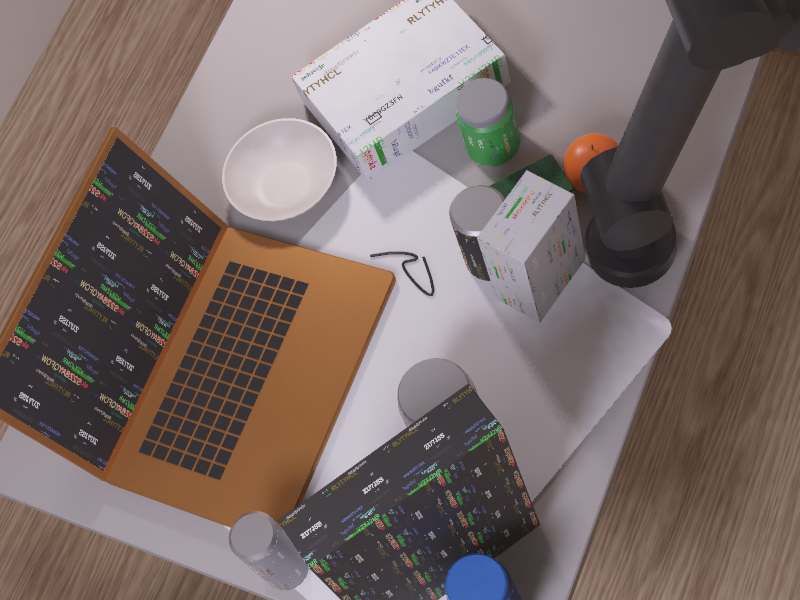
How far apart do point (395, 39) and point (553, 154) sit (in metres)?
0.252

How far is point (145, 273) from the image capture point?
163.0 cm

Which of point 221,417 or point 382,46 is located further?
point 382,46

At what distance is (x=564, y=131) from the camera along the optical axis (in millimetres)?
1707

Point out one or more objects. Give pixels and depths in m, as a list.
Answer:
- bowl (279,169): 1.763 m
- can (267,550): 1.404 m

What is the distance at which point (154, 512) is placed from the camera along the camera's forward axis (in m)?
1.595

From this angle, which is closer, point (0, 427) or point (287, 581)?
point (287, 581)

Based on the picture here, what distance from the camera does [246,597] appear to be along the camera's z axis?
229.4 cm

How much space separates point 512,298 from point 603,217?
16.4 centimetres

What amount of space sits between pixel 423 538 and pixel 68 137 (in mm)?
1729

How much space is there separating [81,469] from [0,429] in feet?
3.150

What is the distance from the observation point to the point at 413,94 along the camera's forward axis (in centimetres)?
169.9

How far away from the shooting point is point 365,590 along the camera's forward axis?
1.328 meters

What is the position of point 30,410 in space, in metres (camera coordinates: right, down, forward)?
(-0.410, 0.123, 1.518)

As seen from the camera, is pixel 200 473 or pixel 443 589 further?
pixel 200 473

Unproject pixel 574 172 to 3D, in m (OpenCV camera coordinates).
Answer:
(0.206, -0.151, 1.618)

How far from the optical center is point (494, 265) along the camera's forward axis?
1527mm

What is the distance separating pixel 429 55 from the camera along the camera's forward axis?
5.641 feet
